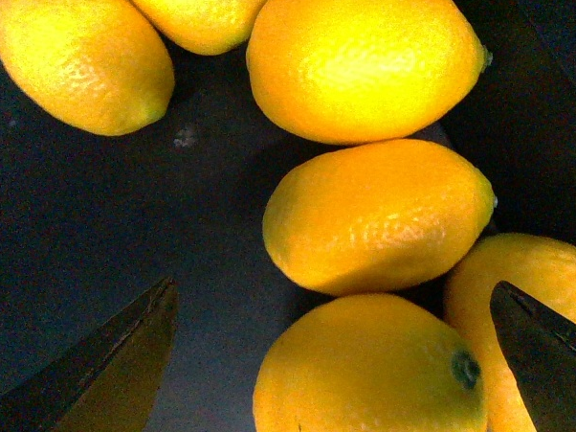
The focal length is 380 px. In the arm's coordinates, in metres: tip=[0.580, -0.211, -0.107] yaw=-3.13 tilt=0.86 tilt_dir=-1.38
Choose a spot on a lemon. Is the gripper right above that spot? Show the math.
Lemon: pixel (364, 371)
Going straight down, the gripper lands at: (339, 298)
Offset right in the image ≈ 0.007 m
Offset up in the image ≈ -0.019 m
Image right, in the arm's axes = (cos(yaw), sin(yaw)) = (cos(-3.13), sin(-3.13)) = (-1.000, -0.012)
Image up, in the arm's axes = (-sin(yaw), cos(yaw)) = (0.012, -1.000)
Move = offset right × image right + offset up × image up = 0.007 × (-1.000, -0.012) + (-0.019) × (0.012, -1.000) = (-0.007, 0.019) m
Goal = tip + move = (0.580, -0.211) + (-0.007, 0.019) = (0.573, -0.192) m
Distance to move = √((-0.007)² + 0.019²) = 0.02025 m
Lined up (within 0.02 m)? 0.02025 ≥ 0.02, so no
